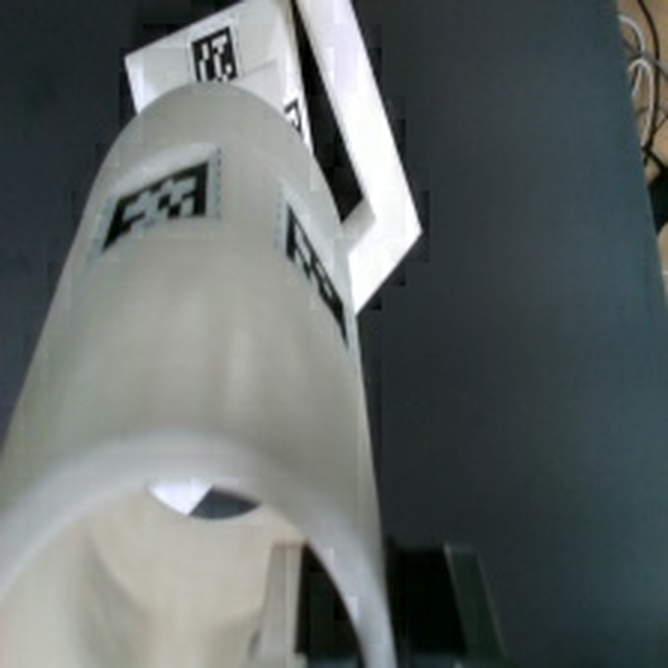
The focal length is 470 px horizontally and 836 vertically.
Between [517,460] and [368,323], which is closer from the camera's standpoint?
[368,323]

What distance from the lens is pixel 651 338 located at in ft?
1.14

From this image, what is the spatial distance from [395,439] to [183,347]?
0.26 metres

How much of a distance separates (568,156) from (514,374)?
0.09m

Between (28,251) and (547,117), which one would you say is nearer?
(28,251)

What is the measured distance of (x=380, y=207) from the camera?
0.26m

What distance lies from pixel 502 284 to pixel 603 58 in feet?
0.33

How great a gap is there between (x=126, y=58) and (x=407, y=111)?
0.505ft

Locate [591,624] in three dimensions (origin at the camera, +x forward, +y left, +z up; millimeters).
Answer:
(397, -212, -140)

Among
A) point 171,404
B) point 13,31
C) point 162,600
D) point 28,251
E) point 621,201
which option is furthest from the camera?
point 621,201

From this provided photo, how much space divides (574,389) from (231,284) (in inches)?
12.81

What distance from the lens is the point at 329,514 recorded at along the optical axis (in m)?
0.07

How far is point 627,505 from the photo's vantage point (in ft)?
1.24

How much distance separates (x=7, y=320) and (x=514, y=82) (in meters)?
0.30

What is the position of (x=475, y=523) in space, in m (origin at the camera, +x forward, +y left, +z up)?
(0.351, -0.102, -0.081)

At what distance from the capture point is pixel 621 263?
0.33 metres

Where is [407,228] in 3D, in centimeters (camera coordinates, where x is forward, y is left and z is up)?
(26.1, -3.8, 3.1)

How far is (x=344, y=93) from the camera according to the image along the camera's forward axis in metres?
0.24

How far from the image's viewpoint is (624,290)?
335 millimetres

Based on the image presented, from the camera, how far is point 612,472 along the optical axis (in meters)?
0.37

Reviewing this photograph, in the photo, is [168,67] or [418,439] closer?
[168,67]

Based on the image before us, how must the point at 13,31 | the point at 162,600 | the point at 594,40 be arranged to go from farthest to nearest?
1. the point at 594,40
2. the point at 13,31
3. the point at 162,600

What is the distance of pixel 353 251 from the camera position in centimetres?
25.7
